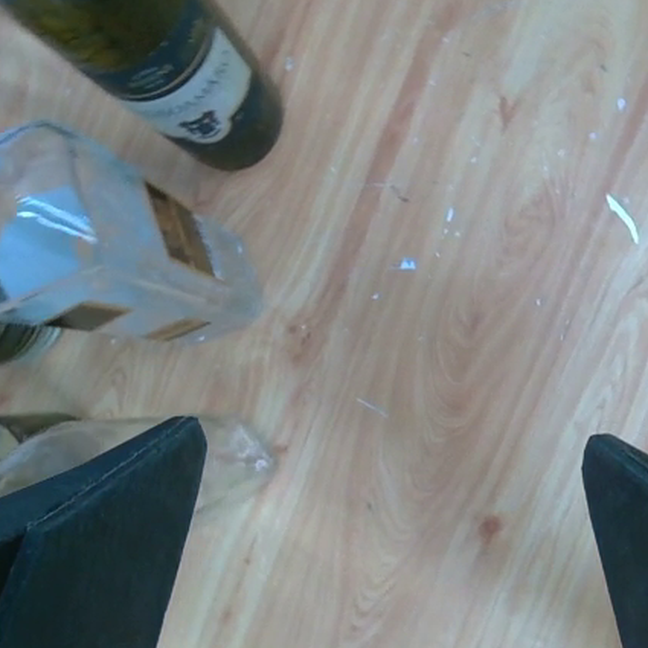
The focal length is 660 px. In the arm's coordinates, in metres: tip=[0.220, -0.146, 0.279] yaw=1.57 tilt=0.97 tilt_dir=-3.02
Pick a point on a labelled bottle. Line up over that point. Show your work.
Labelled bottle: at (80, 252)
Going straight down, the gripper lands at: (473, 424)
Gap right in the image ≈ -0.137 m
Gap up in the image ≈ 0.066 m
Image right, in the arm's axes = (cos(yaw), sin(yaw)) = (cos(1.57), sin(1.57)) = (0.001, 1.000)
Image up, in the arm's axes = (-sin(yaw), cos(yaw)) = (-1.000, 0.001)
Move = gap right × image right + gap up × image up = -0.137 × (0.001, 1.000) + 0.066 × (-1.000, 0.001) = (-0.066, -0.137) m
Target = tip + move = (0.220, -0.146) + (-0.066, -0.137) = (0.154, -0.283) m
Length of the move = √((-0.066)² + (-0.137)²) = 0.152 m
Lined up to begin with (within 0.02 m)? 0.152 ≥ 0.02, so no
